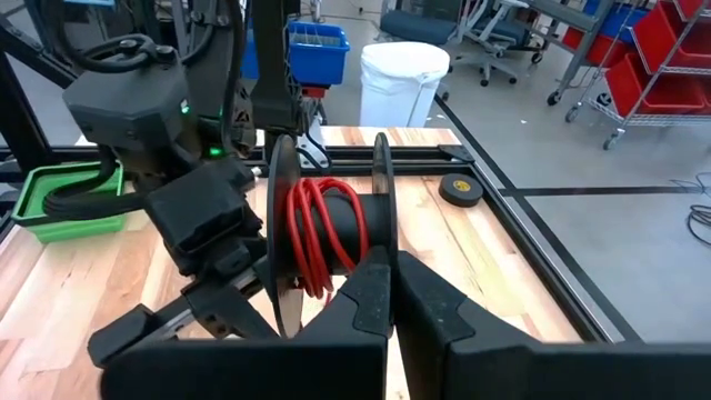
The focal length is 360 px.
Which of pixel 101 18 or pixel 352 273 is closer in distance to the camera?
pixel 352 273

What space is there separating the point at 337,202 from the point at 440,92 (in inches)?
124.34

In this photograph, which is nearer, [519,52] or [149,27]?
[149,27]

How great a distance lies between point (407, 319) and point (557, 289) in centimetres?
50.3

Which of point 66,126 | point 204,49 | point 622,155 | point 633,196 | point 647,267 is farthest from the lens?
point 622,155

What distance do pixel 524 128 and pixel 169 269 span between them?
2.82 meters

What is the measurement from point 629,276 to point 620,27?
6.896 feet

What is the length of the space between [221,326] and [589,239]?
6.753 feet

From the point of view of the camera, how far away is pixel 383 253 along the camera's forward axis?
0.332ft

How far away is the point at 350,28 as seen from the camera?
3.86 meters

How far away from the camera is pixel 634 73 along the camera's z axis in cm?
250.0

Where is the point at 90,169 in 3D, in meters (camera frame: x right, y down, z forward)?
(-0.394, -0.048, 0.524)

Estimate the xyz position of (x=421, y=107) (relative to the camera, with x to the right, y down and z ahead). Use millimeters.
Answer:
(328, -485, 1838)

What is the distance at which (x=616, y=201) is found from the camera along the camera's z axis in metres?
2.13

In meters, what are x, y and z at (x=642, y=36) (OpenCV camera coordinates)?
(1.979, -1.152, 2.467)

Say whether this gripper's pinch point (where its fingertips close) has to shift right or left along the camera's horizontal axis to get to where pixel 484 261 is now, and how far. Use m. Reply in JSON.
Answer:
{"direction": "right", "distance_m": 0.182}

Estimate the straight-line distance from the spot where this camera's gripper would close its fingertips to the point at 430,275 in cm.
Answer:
2.5

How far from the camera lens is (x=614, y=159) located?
253.8cm

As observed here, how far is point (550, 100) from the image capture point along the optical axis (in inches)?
125.06

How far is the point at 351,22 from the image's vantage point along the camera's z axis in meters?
4.00

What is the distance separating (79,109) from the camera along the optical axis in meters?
0.20

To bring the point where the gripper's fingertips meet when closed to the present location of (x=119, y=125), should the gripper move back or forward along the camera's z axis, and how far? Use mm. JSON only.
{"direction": "forward", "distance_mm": 93}

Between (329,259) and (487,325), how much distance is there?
69 mm

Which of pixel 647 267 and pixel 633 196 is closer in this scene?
pixel 647 267

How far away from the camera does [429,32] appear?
2.55 metres

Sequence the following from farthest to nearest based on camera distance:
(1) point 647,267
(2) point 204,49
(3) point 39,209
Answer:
(1) point 647,267 > (3) point 39,209 > (2) point 204,49

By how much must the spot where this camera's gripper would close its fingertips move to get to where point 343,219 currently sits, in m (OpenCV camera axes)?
(-0.015, -0.012, 0.016)
